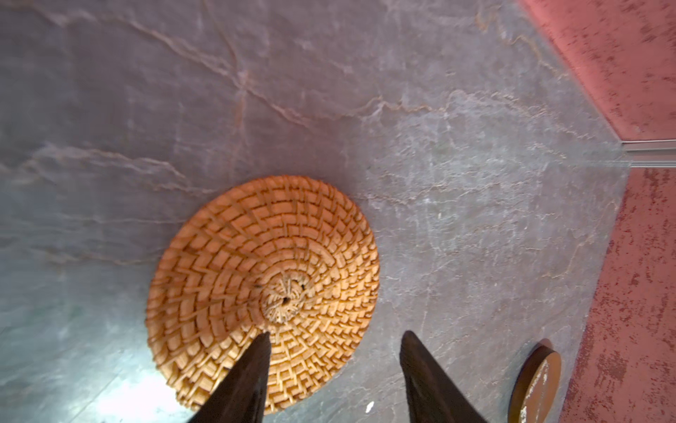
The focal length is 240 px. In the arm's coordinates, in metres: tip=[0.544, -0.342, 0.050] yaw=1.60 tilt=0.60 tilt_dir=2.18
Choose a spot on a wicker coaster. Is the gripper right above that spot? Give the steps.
Wicker coaster: pixel (263, 289)
Going straight down, the gripper lands at: (306, 313)
Gap right in the picture ≈ -0.020 m
Gap up in the picture ≈ 0.017 m
Picture right, in the arm's axes = (cos(yaw), sin(yaw)) = (cos(1.60), sin(1.60)) = (-0.029, 1.000)
Picture up, in the arm's axes = (-sin(yaw), cos(yaw)) = (-1.000, -0.029)
Move = gap right × picture right + gap up × picture up = -0.020 × (-0.029, 1.000) + 0.017 × (-1.000, -0.029) = (-0.016, -0.020) m
Goal = tip + move = (0.544, -0.342) + (-0.016, -0.020) = (0.528, -0.362) m
Length of the move = √((-0.016)² + (-0.020)²) = 0.026 m
Lined up (within 0.02 m)? 0.026 ≥ 0.02, so no
